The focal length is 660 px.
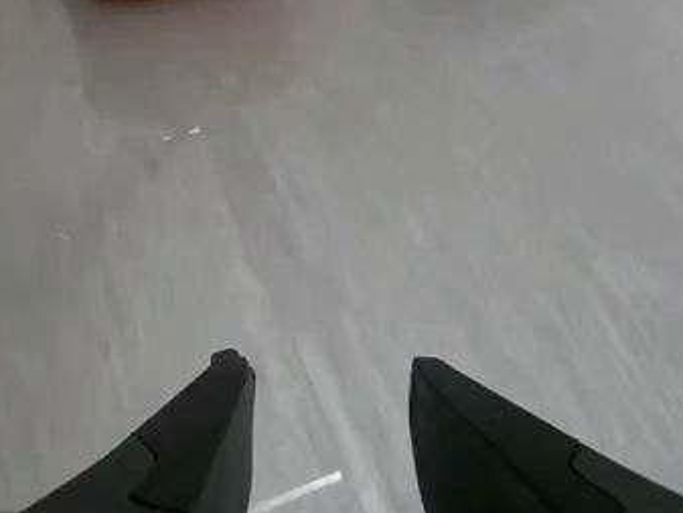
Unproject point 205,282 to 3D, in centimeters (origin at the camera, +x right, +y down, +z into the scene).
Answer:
(-5.8, 1.1, 27.5)

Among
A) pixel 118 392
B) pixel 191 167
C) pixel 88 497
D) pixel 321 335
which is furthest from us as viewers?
pixel 191 167

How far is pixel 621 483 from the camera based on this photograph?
6.9 cm

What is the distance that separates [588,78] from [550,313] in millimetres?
149

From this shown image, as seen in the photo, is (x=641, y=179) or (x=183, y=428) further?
(x=641, y=179)

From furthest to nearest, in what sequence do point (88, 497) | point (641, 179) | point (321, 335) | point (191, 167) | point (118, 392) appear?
point (641, 179) > point (191, 167) > point (321, 335) > point (118, 392) > point (88, 497)

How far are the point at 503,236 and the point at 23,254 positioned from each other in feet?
0.699

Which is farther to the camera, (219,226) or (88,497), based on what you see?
(219,226)

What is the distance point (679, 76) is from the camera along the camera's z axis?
0.377m

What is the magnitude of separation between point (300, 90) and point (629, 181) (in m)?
0.167

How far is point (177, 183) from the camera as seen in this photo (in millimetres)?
300

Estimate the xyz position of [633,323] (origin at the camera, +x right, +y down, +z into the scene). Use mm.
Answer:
(124, 29, 293)

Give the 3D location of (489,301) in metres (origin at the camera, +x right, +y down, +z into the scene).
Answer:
(0.062, 0.019, 0.289)

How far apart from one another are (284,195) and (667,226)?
18.0 centimetres

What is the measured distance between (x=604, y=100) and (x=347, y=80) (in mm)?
136

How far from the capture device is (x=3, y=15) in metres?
0.340

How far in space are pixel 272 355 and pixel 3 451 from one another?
4.23 inches

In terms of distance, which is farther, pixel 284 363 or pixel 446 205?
pixel 446 205

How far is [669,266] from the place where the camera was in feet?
1.019

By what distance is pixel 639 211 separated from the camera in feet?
1.066

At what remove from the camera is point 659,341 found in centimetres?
29.0

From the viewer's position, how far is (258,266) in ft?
0.928

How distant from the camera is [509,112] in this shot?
347 millimetres
